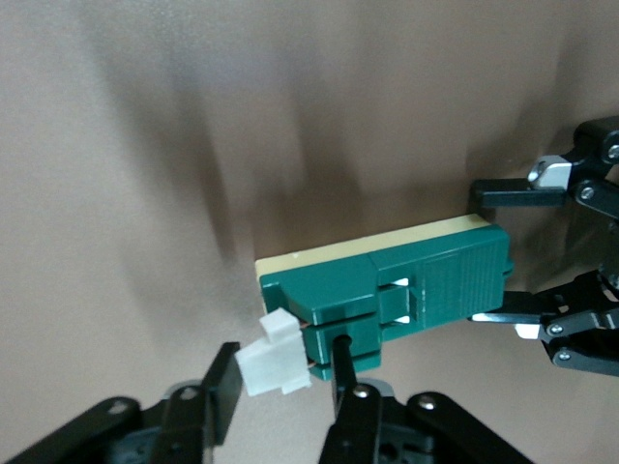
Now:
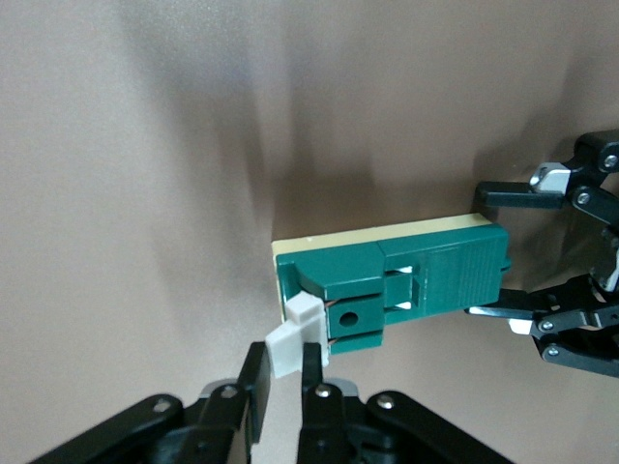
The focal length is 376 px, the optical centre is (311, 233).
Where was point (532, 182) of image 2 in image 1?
[530, 178]
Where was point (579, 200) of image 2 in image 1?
[583, 195]
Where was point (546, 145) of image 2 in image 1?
[543, 137]
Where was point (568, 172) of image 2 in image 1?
[569, 165]
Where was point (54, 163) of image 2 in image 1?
[7, 194]
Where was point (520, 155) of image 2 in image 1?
[516, 149]
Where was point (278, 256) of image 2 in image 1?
[261, 277]
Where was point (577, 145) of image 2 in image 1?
[577, 135]
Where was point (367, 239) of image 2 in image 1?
[357, 251]
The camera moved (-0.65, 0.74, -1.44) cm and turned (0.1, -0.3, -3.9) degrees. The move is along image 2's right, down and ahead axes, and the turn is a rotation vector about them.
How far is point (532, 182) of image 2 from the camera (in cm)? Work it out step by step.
Match in image 1: (530, 178)
Lens distortion: small
With the camera's turn undone = (530, 178) rotated by (-0.1, 0.3, 3.9) degrees = (536, 194)
Shift in y = 194 - 182 = 12 px
Pixels from centre = 194 - 233 = -39 px
Depth = (focal length * move down - pixels from centre * move ahead) / shift = (376 * 0.74 - (-39) * (-1.44)) / 12 = (278.24 - 56.16) / 12 = 222.08 / 12 = 18.5 cm
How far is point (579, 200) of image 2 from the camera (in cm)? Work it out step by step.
Match in image 1: (583, 195)
Lens distortion: small
With the camera's turn undone = (583, 195) rotated by (-0.1, 0.3, 3.9) degrees = (588, 214)
Shift in y = 214 - 200 = 14 px
Pixels from centre = 214 - 233 = -19 px
Depth = (focal length * move down - pixels from centre * move ahead) / shift = (376 * 0.74 - (-19) * (-1.44)) / 14 = (278.24 - 27.36) / 14 = 250.88 / 14 = 17.9 cm
